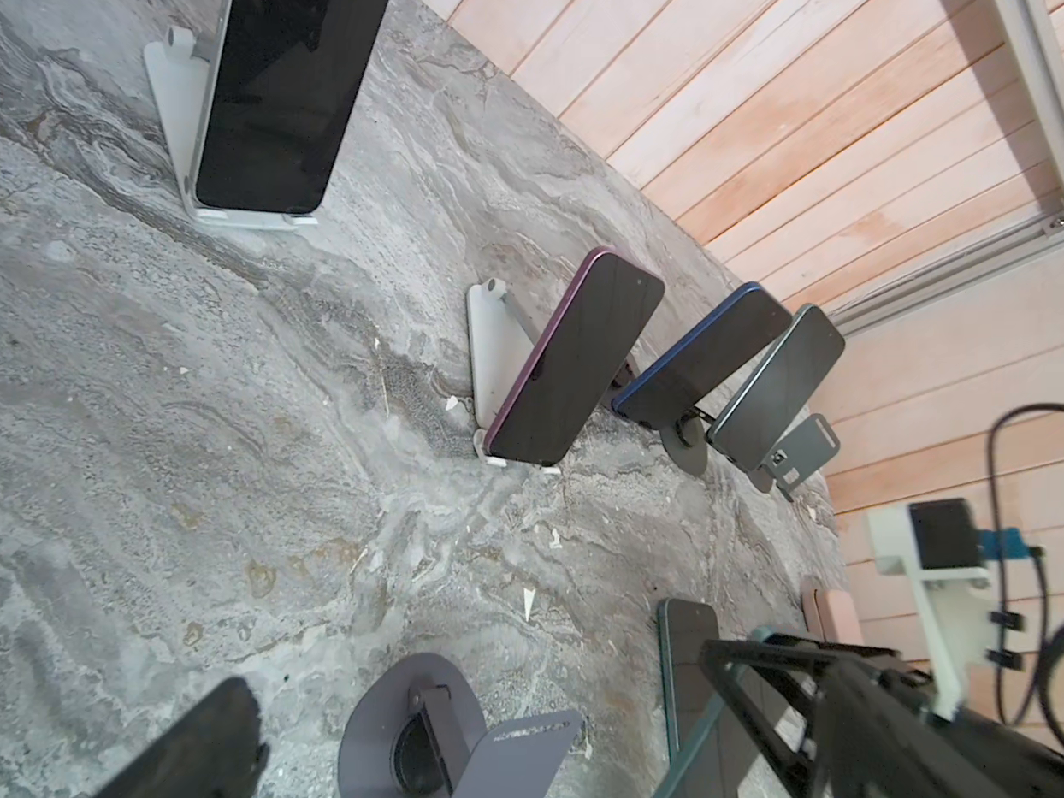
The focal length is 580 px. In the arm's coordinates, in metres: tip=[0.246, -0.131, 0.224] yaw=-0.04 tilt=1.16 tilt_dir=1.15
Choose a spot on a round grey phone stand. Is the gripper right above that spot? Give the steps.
Round grey phone stand: pixel (402, 788)
Where the gripper would land: (174, 741)
Gap right in the image ~ 0.106 m
Gap up in the image ~ -0.018 m
Image right, in the arm's axes = (cos(yaw), sin(yaw)) = (cos(-0.04), sin(-0.04)) = (0.999, -0.040)
Image up, in the arm's axes = (-sin(yaw), cos(yaw)) = (0.040, 0.999)
Move = gap right * image right + gap up * image up = 0.106 * (0.999, -0.040) + (-0.018) * (0.040, 0.999) = (0.105, -0.022) m
Goal = tip + move = (0.246, -0.131) + (0.105, -0.022) = (0.351, -0.153) m
Distance to move = sqrt(0.105**2 + (-0.022)**2) = 0.107 m
Lined up (within 0.02 m)? 0.107 >= 0.02, so no
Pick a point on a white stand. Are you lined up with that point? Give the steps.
White stand: pixel (180, 74)
Where the gripper would land: (174, 741)
Gap right in the image ~ -0.092 m
Gap up in the image ~ 0.308 m
Image right, in the arm's axes = (cos(yaw), sin(yaw)) = (cos(-0.04), sin(-0.04)) = (0.999, -0.040)
Image up, in the arm's axes = (-sin(yaw), cos(yaw)) = (0.040, 0.999)
Move = gap right * image right + gap up * image up = -0.092 * (0.999, -0.040) + 0.308 * (0.040, 0.999) = (-0.080, 0.311) m
Goal = tip + move = (0.246, -0.131) + (-0.080, 0.311) = (0.166, 0.180) m
Distance to move = sqrt((-0.080)**2 + 0.311**2) = 0.321 m
Lined up (within 0.02 m)? 0.321 >= 0.02, so no
